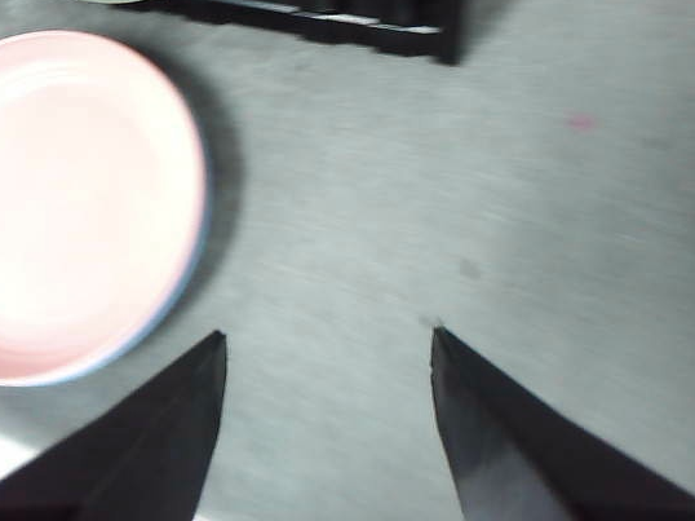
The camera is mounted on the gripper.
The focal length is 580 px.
The lateral offset of the pink plate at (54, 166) from the gripper fingertips is 16.4 centimetres to the left.
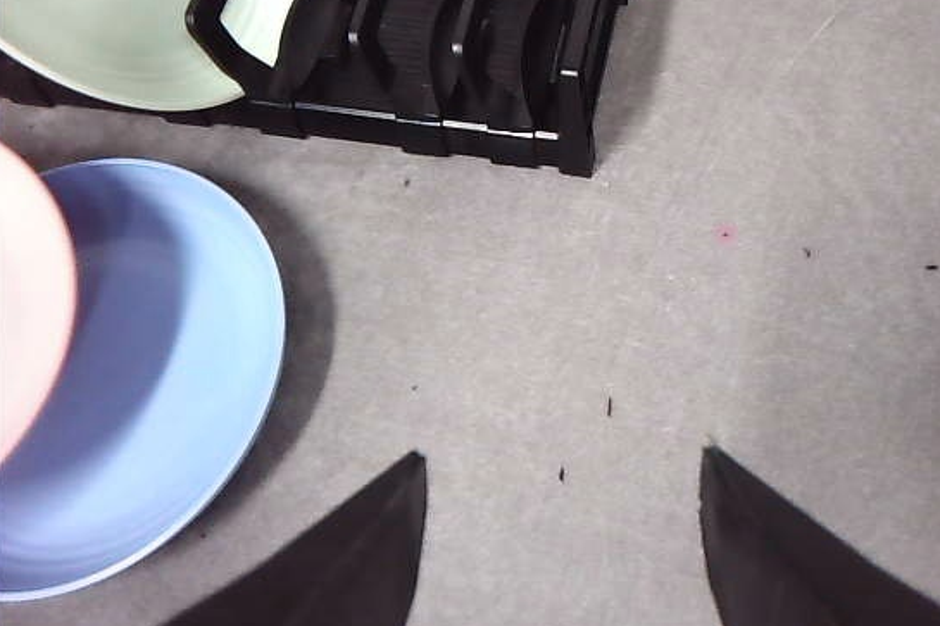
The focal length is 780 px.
The lateral offset of the rack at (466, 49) from the gripper fingertips is 3.9 centimetres to the left.
